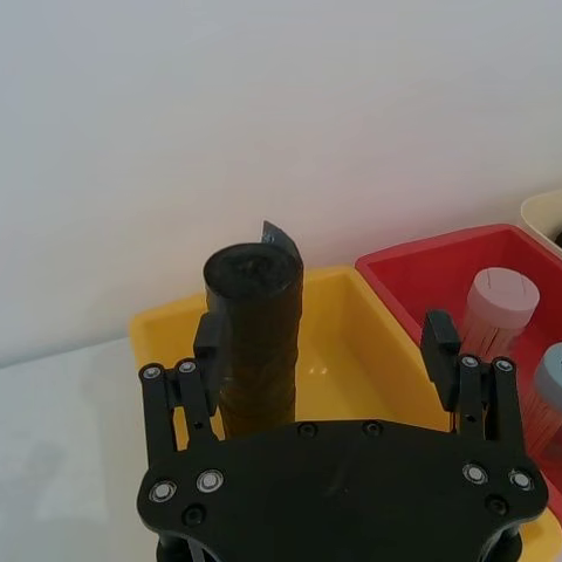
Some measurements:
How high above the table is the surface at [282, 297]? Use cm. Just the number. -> 16.2
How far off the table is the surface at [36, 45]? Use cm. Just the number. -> 23.5
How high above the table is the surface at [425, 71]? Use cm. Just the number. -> 20.2
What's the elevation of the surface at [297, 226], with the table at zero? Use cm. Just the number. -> 7.4
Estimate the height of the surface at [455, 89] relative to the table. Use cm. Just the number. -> 18.5
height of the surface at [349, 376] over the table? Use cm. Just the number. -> 0.0
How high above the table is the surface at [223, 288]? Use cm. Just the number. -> 16.6
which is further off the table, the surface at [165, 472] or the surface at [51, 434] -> surface at [165, 472]
